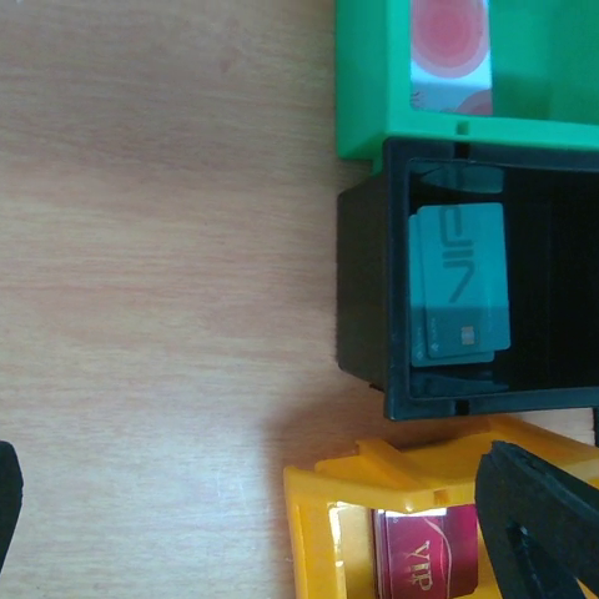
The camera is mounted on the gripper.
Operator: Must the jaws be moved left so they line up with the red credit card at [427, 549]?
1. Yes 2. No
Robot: 2
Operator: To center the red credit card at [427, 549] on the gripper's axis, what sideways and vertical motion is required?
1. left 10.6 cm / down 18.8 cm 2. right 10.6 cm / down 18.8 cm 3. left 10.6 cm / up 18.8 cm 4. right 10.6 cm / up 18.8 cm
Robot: 2
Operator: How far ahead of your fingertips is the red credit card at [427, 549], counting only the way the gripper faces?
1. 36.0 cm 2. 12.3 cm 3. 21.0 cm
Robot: 2
